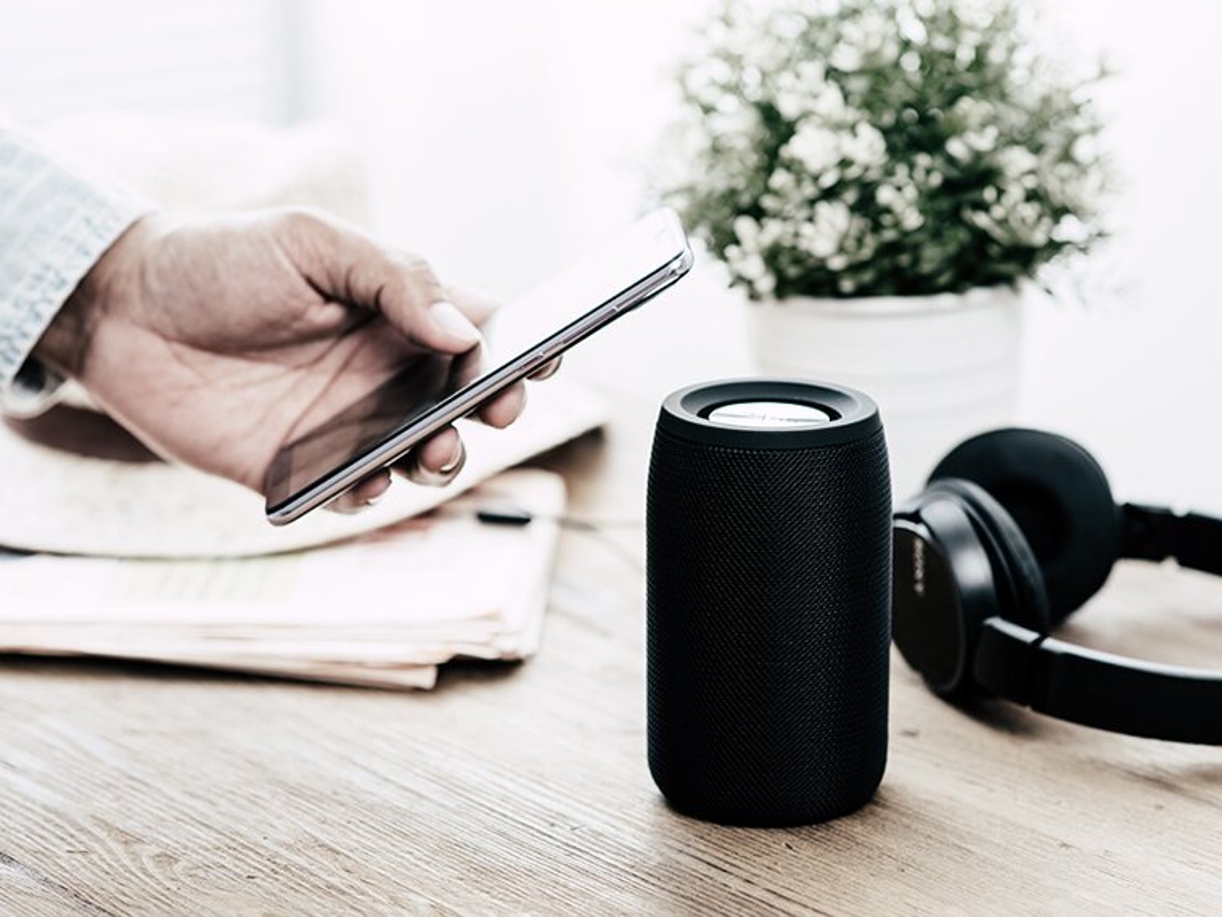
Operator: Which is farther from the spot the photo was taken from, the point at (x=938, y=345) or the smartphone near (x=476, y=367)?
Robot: point at (x=938, y=345)
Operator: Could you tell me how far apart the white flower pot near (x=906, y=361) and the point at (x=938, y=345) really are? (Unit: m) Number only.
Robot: 0.014
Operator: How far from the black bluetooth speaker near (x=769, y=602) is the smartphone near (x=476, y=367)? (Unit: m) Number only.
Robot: 0.145
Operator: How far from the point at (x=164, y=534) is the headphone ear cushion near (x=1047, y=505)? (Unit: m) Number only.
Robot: 0.330
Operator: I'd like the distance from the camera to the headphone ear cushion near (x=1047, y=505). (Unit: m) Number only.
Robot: 0.839
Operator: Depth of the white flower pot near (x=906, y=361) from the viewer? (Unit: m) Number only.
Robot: 0.936
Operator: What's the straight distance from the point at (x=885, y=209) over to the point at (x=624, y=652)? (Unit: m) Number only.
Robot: 0.208
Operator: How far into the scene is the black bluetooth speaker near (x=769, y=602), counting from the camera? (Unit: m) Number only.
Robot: 0.685
